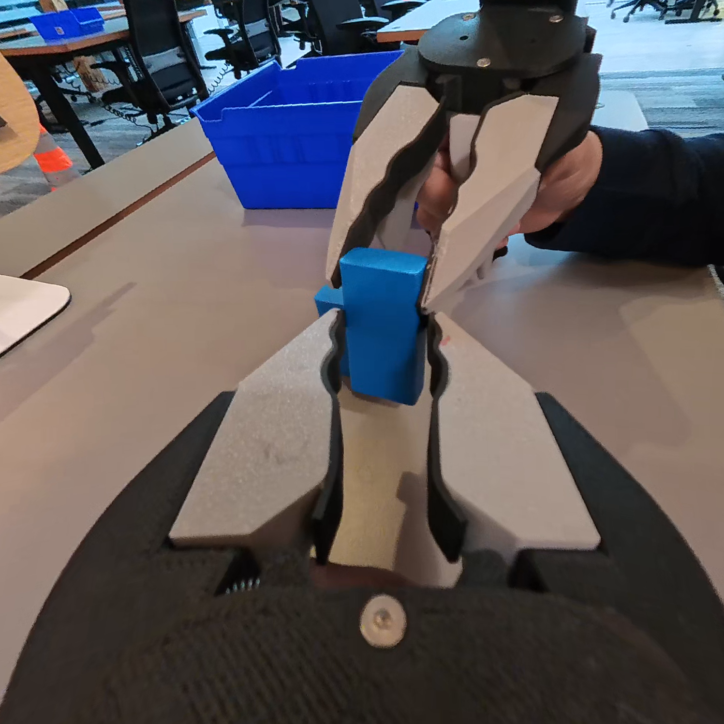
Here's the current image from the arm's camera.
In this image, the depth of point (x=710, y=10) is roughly 4.022 m.
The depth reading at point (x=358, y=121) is 0.165 m.
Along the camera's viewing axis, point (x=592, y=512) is 0.065 m out.
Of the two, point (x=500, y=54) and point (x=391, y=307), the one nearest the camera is point (x=391, y=307).
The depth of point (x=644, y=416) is 0.204 m.
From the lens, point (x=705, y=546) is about 0.160 m away.
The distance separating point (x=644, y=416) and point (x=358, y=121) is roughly 0.209 m.
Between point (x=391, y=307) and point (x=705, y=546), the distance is 0.171 m.
